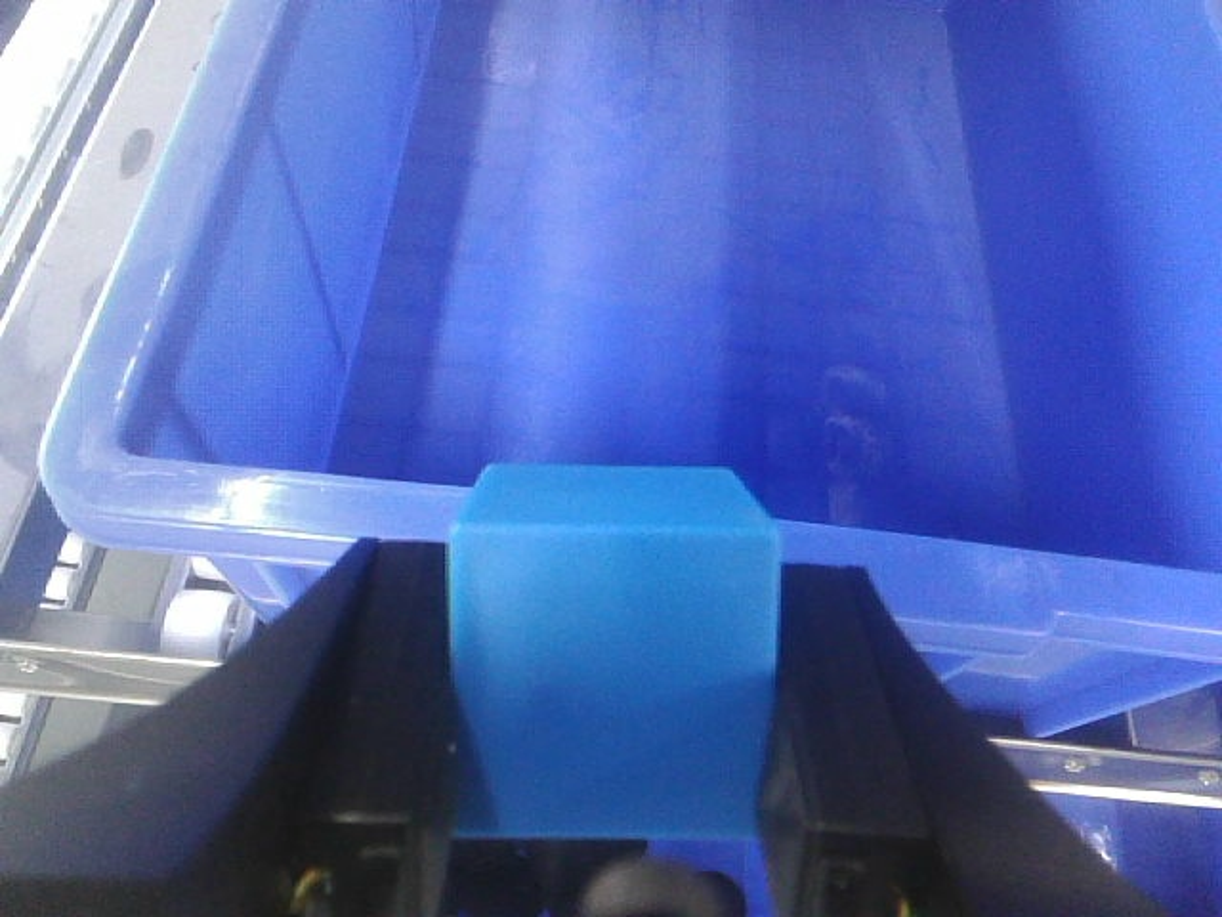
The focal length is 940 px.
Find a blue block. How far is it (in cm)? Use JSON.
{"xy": [613, 591], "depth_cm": 9.6}
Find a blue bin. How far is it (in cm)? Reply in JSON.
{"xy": [875, 256], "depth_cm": 48.8}
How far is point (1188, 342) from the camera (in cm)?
33.1
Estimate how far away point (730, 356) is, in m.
0.45
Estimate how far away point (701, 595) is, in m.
0.10
